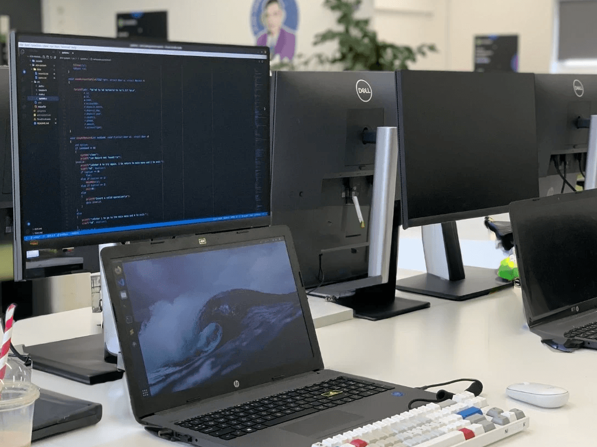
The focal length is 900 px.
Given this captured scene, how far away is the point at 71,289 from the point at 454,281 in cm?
89

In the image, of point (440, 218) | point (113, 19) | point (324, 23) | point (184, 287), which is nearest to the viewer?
point (184, 287)

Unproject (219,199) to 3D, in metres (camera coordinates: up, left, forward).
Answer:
(0.04, 0.13, 1.53)

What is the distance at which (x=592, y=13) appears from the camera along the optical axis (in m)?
9.00

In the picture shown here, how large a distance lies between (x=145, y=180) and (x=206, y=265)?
20 cm

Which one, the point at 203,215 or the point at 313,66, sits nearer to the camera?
the point at 203,215

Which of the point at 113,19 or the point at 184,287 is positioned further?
the point at 113,19

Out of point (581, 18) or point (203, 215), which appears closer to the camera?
point (203, 215)

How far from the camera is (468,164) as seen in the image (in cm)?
192

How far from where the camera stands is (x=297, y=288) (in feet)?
4.60

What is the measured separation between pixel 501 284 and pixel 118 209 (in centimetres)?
103

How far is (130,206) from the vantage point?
4.60 feet

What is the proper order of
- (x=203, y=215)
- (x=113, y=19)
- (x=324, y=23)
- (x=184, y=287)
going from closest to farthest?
(x=184, y=287) < (x=203, y=215) < (x=324, y=23) < (x=113, y=19)

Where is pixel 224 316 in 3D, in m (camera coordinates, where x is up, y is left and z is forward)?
(-0.13, 0.11, 1.30)

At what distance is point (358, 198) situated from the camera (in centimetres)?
199

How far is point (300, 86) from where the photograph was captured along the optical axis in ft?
5.97

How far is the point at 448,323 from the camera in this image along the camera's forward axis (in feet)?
5.77

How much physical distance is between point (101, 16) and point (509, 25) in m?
4.28

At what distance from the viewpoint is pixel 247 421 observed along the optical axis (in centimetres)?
117

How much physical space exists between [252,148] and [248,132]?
0.03 meters

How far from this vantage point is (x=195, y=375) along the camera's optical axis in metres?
1.24

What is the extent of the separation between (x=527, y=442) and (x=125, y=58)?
0.80 m

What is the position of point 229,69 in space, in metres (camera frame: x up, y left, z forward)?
(0.26, 0.12, 1.52)
